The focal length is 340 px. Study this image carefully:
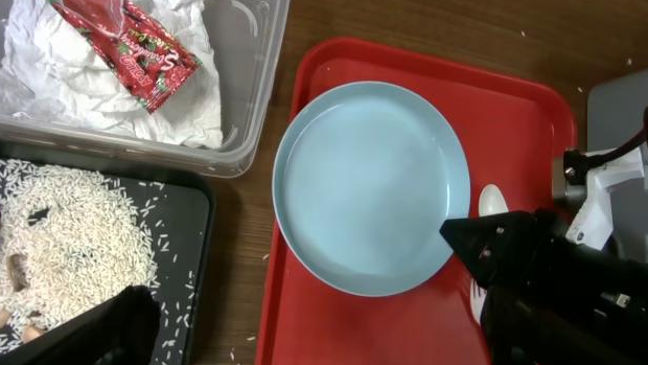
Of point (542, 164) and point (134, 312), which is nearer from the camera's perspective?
point (134, 312)

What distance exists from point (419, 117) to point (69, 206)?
305mm

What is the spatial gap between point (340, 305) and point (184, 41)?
264 mm

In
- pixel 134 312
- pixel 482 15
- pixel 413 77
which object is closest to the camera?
pixel 134 312

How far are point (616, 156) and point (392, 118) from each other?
0.541ft

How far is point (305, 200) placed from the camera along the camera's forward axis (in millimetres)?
292

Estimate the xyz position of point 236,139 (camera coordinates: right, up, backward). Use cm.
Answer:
(-7.7, 3.8, -29.7)

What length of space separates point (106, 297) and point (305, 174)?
0.19 meters

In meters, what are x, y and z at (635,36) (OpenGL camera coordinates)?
(0.381, 0.179, -0.415)

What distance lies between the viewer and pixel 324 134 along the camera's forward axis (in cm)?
30.0

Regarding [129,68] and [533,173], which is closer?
[129,68]

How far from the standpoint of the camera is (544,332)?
0.228 ft

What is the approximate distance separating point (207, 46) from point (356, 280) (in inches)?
9.29

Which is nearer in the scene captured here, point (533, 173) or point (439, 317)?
point (439, 317)

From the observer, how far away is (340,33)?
0.34 meters

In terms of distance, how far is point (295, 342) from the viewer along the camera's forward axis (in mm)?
289

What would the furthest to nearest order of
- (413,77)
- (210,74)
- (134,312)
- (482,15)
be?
(482,15), (413,77), (210,74), (134,312)

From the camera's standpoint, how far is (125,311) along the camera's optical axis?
0.08 meters

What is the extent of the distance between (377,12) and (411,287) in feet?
0.89

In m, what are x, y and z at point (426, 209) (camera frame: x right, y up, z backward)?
(0.096, -0.025, -0.317)

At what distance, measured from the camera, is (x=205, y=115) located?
0.928ft

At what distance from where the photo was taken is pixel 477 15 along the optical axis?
37.2 cm

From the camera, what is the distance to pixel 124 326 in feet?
0.26
